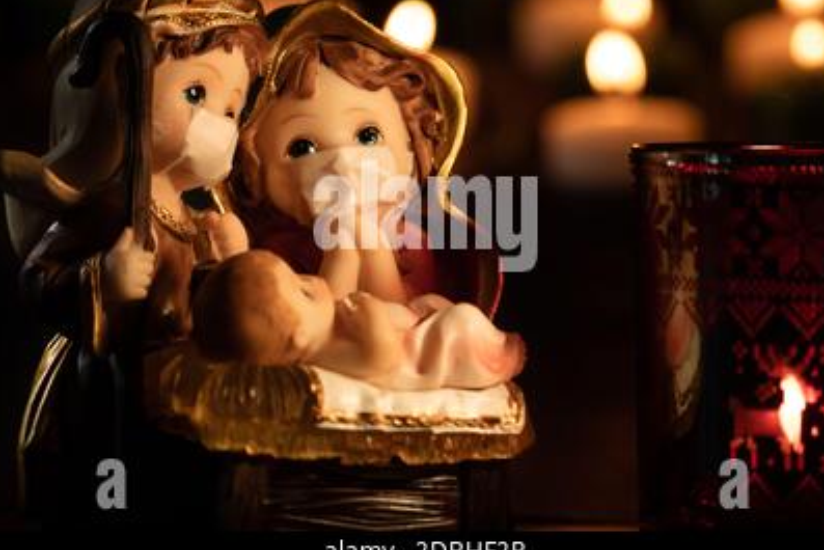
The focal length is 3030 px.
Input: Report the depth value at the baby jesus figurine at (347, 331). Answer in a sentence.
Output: I'd say 54.7 cm.
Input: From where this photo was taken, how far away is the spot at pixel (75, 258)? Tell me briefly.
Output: Estimated at 55.5 cm.
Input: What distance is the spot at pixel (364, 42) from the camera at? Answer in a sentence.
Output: It's about 57.0 cm away.
